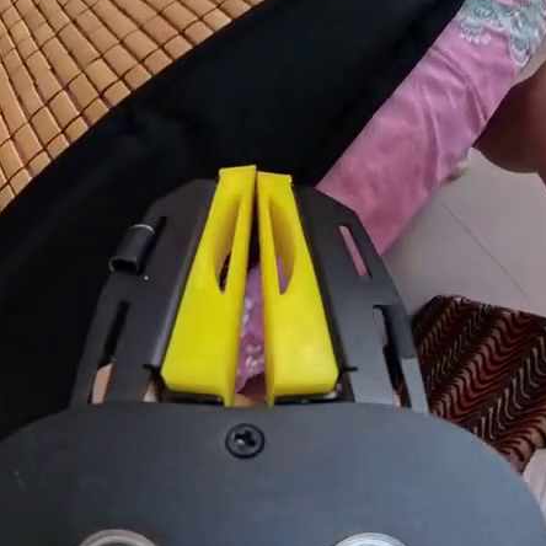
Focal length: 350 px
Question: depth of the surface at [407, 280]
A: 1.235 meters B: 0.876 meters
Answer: B

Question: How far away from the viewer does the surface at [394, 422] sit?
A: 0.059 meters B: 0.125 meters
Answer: A

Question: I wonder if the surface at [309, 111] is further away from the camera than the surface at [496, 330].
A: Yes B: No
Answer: B

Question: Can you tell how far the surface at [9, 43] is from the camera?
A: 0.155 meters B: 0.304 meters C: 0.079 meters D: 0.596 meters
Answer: B

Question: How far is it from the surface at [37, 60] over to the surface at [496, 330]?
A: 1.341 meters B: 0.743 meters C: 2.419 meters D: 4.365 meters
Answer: B

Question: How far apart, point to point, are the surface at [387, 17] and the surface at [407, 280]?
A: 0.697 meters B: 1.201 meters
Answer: A

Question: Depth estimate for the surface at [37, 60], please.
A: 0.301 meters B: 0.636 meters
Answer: A

